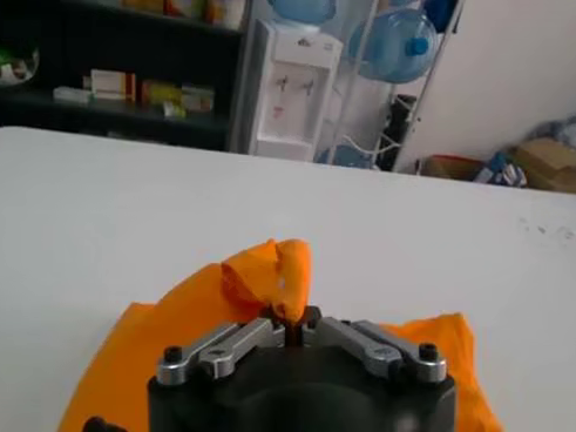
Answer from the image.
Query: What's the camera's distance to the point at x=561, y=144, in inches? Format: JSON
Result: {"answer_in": 86.1}
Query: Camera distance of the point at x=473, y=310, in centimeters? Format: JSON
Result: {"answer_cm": 44.7}
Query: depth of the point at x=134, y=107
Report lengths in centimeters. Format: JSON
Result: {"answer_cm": 160.8}
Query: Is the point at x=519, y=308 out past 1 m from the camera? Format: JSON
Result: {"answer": false}
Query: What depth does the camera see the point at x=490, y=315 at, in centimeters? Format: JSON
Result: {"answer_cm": 44.6}
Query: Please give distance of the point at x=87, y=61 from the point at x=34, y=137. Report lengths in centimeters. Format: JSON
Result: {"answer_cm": 132.6}
